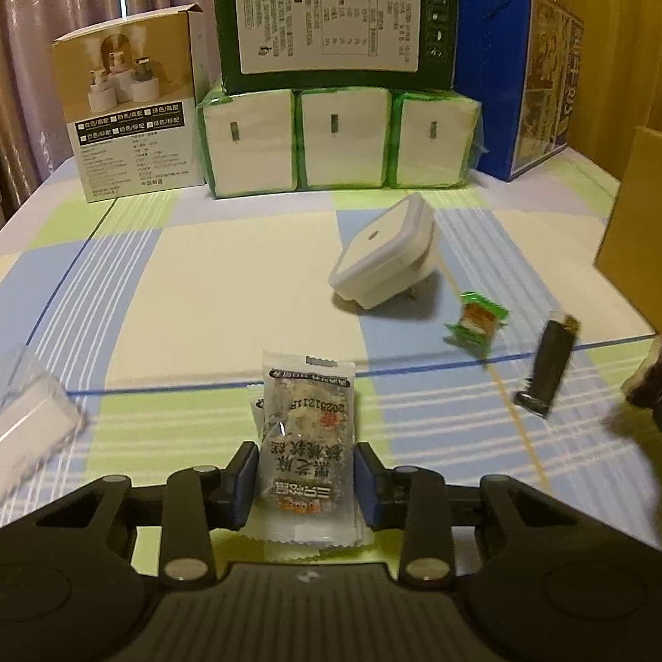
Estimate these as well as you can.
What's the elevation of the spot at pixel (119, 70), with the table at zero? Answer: 132 mm
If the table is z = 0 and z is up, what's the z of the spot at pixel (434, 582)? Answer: 97 mm
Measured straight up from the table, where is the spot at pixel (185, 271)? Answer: 0 mm
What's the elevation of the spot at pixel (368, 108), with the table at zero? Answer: 78 mm
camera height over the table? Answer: 165 mm
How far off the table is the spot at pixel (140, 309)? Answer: 0 mm
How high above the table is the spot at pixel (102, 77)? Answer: 130 mm
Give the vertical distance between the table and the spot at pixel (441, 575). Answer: 96 mm
